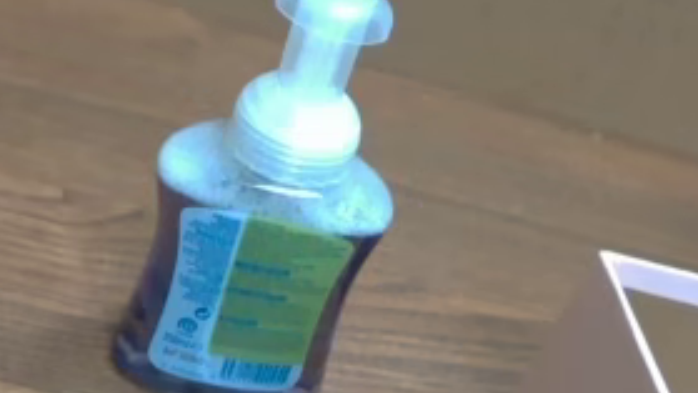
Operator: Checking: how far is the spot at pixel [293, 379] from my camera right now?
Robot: 12.0 in.
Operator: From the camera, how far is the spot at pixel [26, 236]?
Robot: 13.8 in.
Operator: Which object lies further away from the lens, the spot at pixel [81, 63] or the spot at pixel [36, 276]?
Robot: The spot at pixel [81, 63].
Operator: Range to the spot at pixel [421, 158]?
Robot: 20.7 in.
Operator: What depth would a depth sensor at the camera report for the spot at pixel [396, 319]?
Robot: 15.3 in.
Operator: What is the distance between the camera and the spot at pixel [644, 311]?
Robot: 11.7 in.
